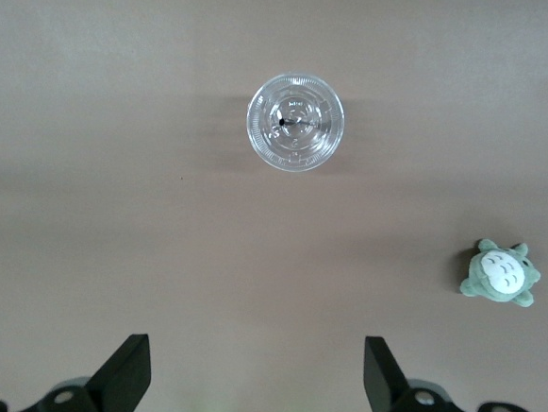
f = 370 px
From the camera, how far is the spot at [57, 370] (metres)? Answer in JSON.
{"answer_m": 0.635}
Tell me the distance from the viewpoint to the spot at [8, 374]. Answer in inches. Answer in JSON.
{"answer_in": 25.2}
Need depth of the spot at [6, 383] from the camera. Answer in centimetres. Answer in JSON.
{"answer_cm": 64.4}
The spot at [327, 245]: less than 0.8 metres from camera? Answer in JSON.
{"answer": true}
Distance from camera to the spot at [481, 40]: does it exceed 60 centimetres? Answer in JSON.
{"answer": false}
